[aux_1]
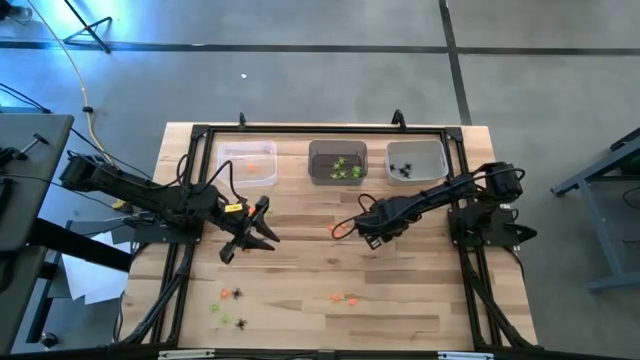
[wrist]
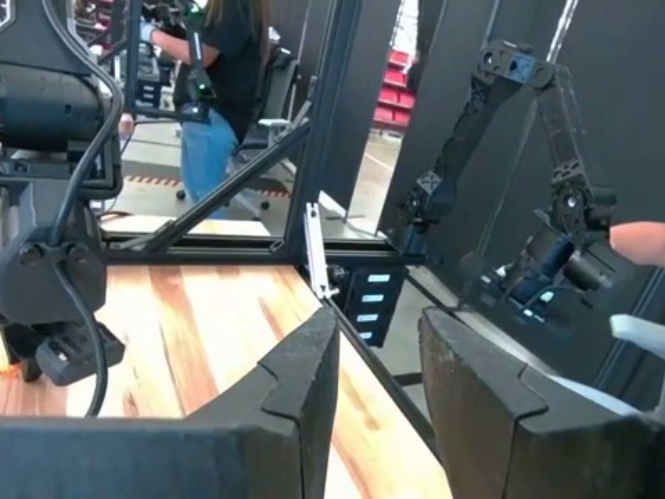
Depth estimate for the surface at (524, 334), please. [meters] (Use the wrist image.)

Close to 2.17 meters.

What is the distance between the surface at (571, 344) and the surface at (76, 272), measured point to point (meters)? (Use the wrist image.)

Just about 2.11 meters.

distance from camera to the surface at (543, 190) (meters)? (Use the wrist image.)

Around 2.12 meters.

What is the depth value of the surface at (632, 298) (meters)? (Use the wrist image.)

About 1.74 meters from the camera.

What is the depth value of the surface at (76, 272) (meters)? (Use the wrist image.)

I'd estimate 0.27 meters.

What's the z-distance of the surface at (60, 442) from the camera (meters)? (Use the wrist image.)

Estimated at 0.03 meters.

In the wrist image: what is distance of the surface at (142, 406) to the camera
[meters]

Approximately 0.42 meters.

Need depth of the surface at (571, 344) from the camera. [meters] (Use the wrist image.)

The camera is 1.95 meters from the surface at (571, 344).

